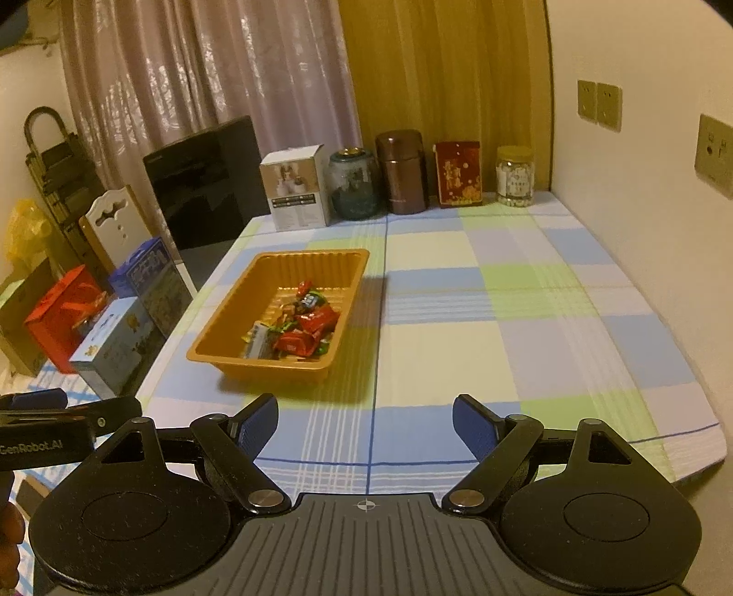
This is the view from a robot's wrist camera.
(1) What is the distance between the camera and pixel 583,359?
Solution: 0.387 m
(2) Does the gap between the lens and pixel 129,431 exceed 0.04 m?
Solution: Yes
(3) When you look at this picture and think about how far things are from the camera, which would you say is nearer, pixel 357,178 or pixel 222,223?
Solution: Pixel 357,178
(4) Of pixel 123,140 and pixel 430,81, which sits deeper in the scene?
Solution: Pixel 123,140
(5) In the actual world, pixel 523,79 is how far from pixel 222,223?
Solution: 0.976 m
